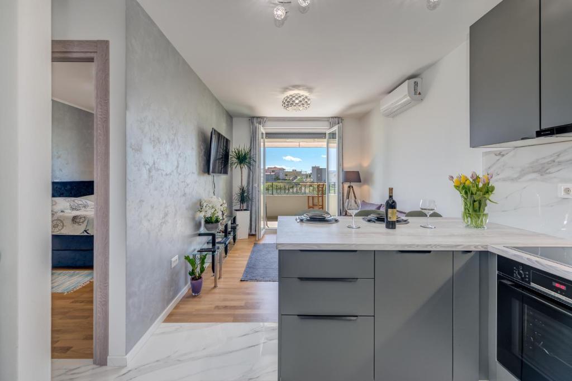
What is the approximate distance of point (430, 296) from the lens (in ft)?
4.66

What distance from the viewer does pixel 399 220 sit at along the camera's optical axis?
6.64 ft

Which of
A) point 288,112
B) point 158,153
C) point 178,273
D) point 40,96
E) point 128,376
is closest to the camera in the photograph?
point 40,96

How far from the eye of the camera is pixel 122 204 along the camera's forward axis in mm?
1758

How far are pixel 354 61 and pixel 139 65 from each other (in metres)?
2.24

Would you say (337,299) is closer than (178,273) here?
Yes

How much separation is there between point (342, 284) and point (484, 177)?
1.35 metres

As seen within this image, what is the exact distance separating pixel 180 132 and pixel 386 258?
2.38m

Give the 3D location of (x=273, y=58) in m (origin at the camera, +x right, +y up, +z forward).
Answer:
(-0.14, 1.50, 2.86)

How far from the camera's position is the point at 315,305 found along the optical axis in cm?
141

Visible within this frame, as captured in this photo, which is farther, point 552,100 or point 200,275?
point 200,275

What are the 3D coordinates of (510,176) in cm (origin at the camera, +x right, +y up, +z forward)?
(171, 10, 192)

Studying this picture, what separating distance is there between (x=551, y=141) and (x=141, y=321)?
311 cm

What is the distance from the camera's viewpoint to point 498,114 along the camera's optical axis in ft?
5.41

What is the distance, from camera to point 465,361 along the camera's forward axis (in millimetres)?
1426

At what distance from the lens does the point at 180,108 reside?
2729 millimetres

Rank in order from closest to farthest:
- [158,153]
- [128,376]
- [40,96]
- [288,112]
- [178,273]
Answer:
[40,96], [128,376], [158,153], [178,273], [288,112]

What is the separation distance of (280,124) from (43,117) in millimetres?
4967

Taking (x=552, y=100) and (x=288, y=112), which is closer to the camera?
(x=552, y=100)

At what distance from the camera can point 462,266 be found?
4.68 feet

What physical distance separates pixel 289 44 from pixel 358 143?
3706 millimetres

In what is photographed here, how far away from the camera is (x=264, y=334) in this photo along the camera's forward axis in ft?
6.93

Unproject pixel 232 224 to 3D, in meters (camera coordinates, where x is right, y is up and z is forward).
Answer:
(-0.95, -0.61, 4.44)
